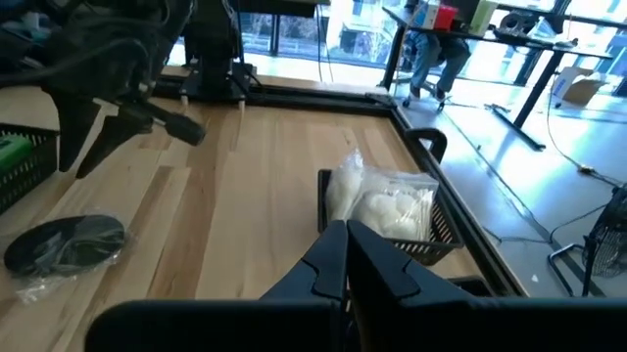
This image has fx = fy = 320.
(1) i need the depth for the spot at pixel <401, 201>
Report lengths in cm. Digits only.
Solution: 36
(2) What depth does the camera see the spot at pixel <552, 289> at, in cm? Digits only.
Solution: 148
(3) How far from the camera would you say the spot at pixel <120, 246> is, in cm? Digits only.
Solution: 33
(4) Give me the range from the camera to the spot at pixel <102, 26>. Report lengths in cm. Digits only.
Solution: 24
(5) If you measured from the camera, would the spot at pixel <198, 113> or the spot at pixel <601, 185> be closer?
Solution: spot at pixel <198, 113>
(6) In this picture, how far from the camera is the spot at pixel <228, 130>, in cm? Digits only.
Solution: 55
